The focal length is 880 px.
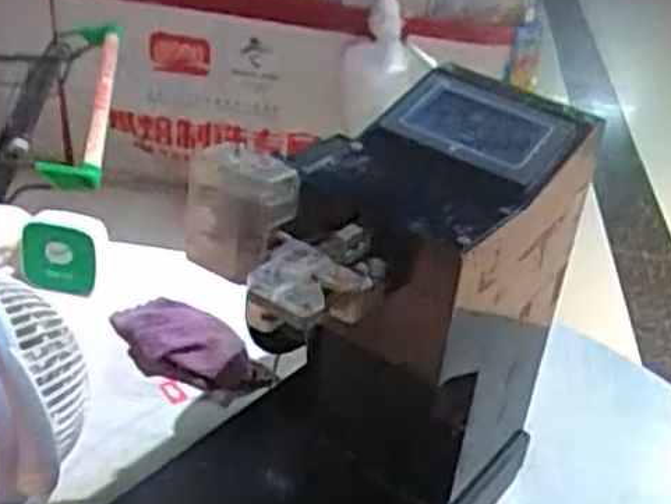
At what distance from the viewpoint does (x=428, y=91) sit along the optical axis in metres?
0.70

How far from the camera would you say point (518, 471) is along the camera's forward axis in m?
0.90

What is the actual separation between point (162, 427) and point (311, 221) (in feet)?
1.41

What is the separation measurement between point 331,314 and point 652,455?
52.8 centimetres

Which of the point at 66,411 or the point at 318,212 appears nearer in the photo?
the point at 318,212

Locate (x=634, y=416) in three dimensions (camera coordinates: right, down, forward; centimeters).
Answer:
(34.5, 19.1, 98.2)

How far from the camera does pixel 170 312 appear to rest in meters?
1.08

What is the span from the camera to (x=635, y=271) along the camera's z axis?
2645mm

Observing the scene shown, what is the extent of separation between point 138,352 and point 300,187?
1.679ft

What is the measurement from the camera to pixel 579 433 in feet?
3.14

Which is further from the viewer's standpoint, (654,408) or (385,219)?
(654,408)

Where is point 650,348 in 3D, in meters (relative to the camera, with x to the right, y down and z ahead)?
(0.865, 0.264, 2.330)

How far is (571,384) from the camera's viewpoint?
3.287ft

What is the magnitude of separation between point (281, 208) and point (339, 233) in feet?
0.17

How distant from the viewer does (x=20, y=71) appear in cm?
182.5

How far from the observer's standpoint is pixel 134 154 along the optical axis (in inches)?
108.73

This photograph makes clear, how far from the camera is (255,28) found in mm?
2537

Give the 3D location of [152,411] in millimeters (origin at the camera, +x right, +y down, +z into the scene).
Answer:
(-197, 174, 986)

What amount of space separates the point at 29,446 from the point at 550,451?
20.44 inches

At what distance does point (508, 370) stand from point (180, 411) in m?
0.42

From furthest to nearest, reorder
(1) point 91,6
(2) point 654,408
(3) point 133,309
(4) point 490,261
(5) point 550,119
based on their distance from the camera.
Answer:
(1) point 91,6 → (3) point 133,309 → (2) point 654,408 → (5) point 550,119 → (4) point 490,261

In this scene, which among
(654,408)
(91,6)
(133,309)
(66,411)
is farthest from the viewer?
(91,6)
